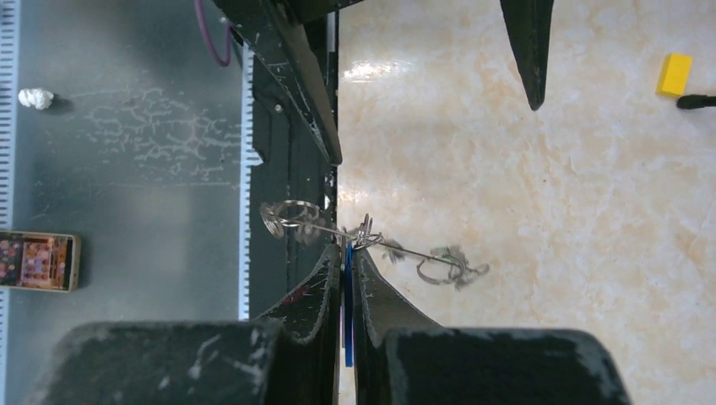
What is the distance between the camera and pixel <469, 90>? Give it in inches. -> 19.1 inches.
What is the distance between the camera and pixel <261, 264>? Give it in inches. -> 19.3 inches.
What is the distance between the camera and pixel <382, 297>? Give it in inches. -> 3.6 inches.
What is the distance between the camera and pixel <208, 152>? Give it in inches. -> 19.8 inches.
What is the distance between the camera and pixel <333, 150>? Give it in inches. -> 6.7 inches.
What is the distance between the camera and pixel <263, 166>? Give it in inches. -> 19.5 inches.
